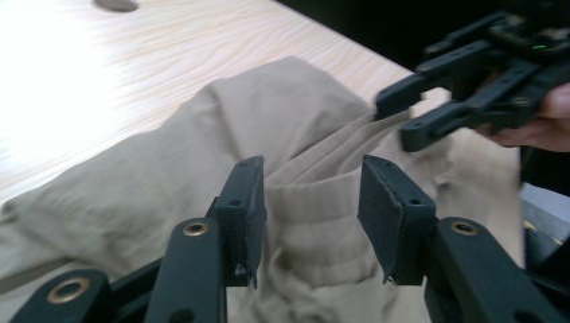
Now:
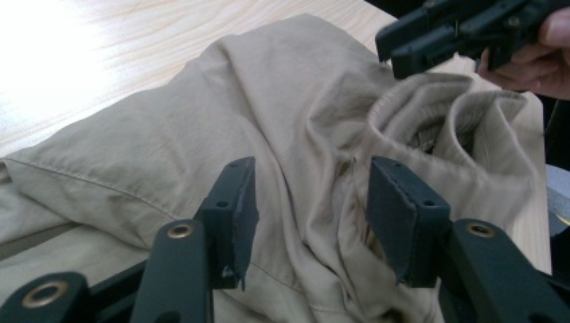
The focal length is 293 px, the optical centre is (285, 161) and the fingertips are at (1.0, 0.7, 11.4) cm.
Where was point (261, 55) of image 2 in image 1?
[248, 98]
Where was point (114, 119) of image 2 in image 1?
[112, 161]
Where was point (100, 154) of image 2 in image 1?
[97, 194]
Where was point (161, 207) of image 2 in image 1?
[152, 242]
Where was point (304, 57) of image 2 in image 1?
[287, 98]
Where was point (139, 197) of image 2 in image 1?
[131, 232]
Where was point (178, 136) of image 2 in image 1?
[168, 176]
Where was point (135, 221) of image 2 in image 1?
[126, 254]
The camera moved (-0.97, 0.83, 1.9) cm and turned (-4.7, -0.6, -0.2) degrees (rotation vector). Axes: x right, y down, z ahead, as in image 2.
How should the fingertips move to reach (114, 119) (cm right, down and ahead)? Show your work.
In image 1: (112, 161)
Lens distortion: small, but there's too little parallax to triangulate reliably
Estimated depth ≈ 15.4 cm
Right of the camera = (x − centre x) × depth ÷ focal length = (114 − 285) × 15.4 ÷ 293 = -9.0 cm
Down from the camera = (y − centre y) × depth ÷ focal length = (119 − 161) × 15.4 ÷ 293 = -2.2 cm
Offset = (right, down, depth) − fingertips = (-9.0, -2.2, 15.4) − (1.0, 0.7, 11.4) = (-10.0, -2.9, 4.0) cm
If I closed now, would that point be between the fingertips? no
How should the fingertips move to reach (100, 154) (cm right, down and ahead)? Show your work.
In image 1: (97, 194)
Lens distortion: small, but there's too little parallax to triangulate reliably
Estimated depth ≈ 14.1 cm
Right of the camera = (x − centre x) × depth ÷ focal length = (100 − 285) × 14.1 ÷ 293 = -8.9 cm
Down from the camera = (y − centre y) × depth ÷ focal length = (154 − 161) × 14.1 ÷ 293 = -0.3 cm
Offset = (right, down, depth) − fingertips = (-8.9, -0.3, 14.1) − (1.0, 0.7, 11.4) = (-9.9, -1.0, 2.7) cm
If I closed now, would that point be between the fingertips? no
